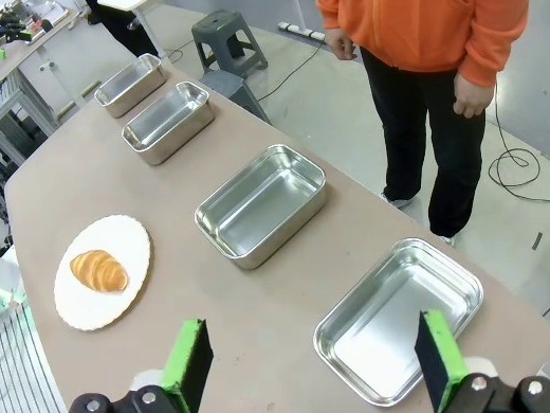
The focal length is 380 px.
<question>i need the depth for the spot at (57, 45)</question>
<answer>It's 334.3 centimeters away.</answer>
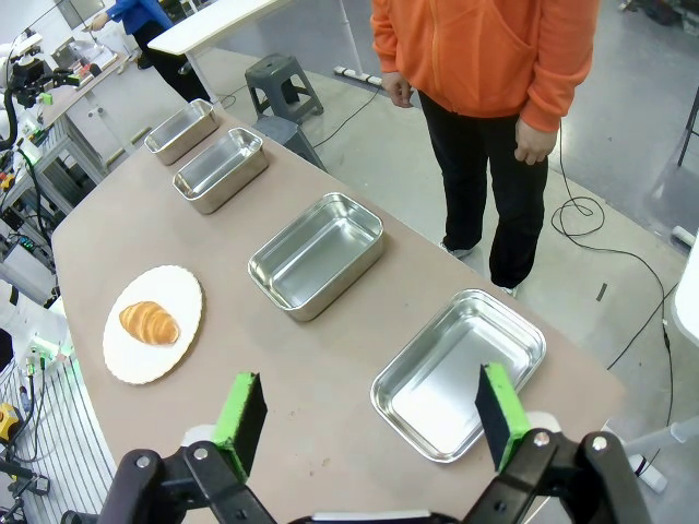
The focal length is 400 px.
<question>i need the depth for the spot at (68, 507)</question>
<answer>It's 60.4 centimeters away.</answer>
